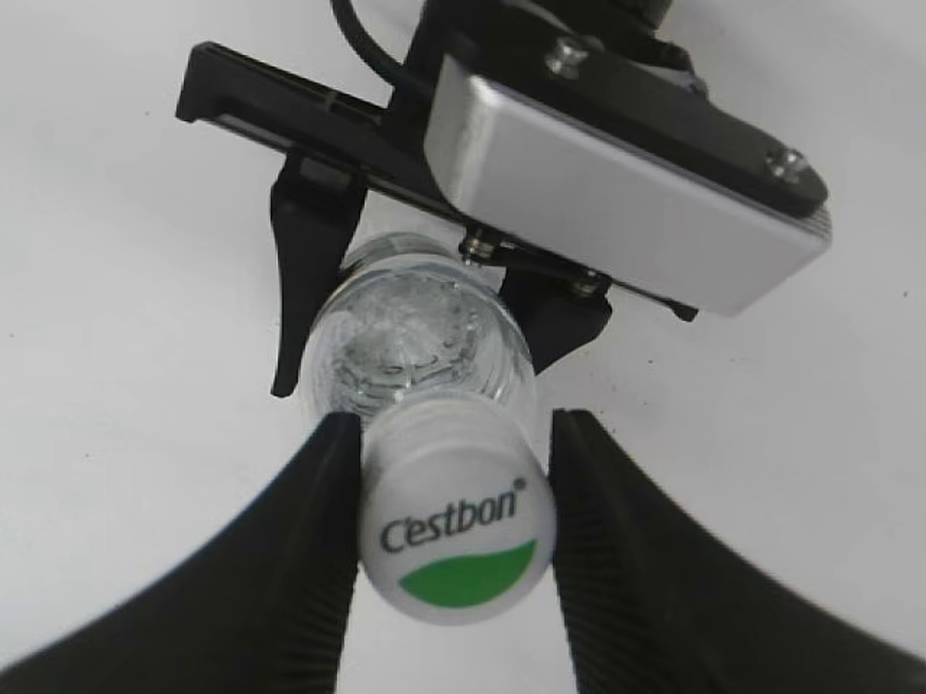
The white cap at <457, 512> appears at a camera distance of 113 mm.
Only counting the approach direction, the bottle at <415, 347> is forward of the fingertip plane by 54 mm.
